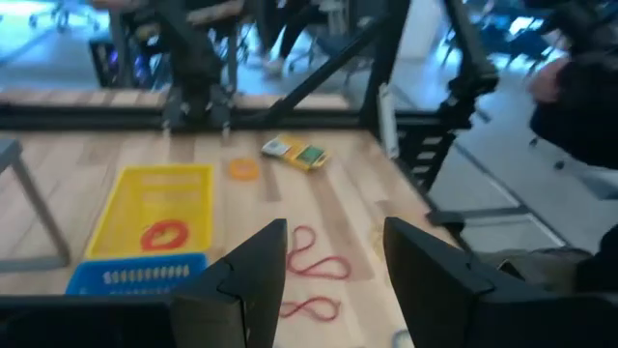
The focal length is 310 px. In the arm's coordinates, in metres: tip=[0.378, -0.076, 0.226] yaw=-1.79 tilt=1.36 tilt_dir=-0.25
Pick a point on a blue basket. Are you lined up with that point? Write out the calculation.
Blue basket: at (142, 275)
Where the gripper would land if lowered straight down: below the image
Error right in the image: about -0.156 m
Error up in the image: about 0.122 m
Image right, in the arm's axes = (cos(yaw), sin(yaw)) = (cos(-1.79), sin(-1.79)) = (-0.217, -0.976)
Image up, in the arm's axes = (-sin(yaw), cos(yaw)) = (0.976, -0.217)
Move = error right * image right + error up * image up = -0.156 * (-0.217, -0.976) + 0.122 * (0.976, -0.217) = (0.153, 0.126) m
New position = tip + move = (0.378, -0.076) + (0.153, 0.126) = (0.531, 0.050) m
Length of the move = sqrt(0.153^2 + 0.126^2) = 0.198 m
Lined up (within 0.02 m)? 0.198 >= 0.02, so no
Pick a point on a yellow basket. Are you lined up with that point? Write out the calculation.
Yellow basket: at (161, 193)
Where the gripper would land if lowered straight down: below the image
Error right in the image: about -0.196 m
Error up in the image: about 0.269 m
Image right, in the arm's axes = (cos(yaw), sin(yaw)) = (cos(-1.79), sin(-1.79)) = (-0.217, -0.976)
Image up, in the arm's axes = (-sin(yaw), cos(yaw)) = (0.976, -0.217)
Move = error right * image right + error up * image up = -0.196 * (-0.217, -0.976) + 0.269 * (0.976, -0.217) = (0.305, 0.133) m
New position = tip + move = (0.378, -0.076) + (0.305, 0.133) = (0.683, 0.057) m
Length of the move = sqrt(0.305^2 + 0.133^2) = 0.333 m
Lined up (within 0.02 m)? 0.333 >= 0.02, so no
